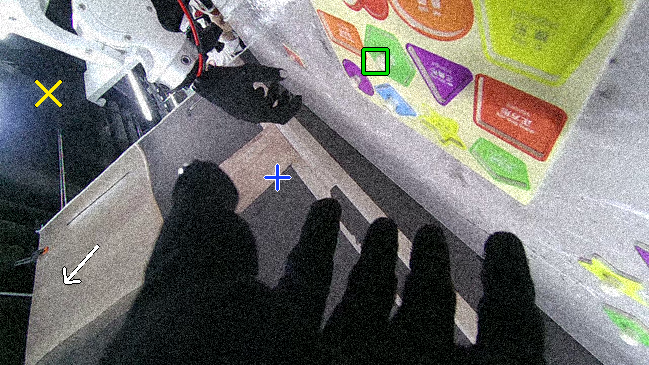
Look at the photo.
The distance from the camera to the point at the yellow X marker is 250.8 cm.
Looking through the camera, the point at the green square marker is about 22.9 cm away.
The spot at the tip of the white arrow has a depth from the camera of 85.4 cm.
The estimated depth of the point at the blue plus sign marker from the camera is 76.7 cm.
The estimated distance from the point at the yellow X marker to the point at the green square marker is 353.6 cm.
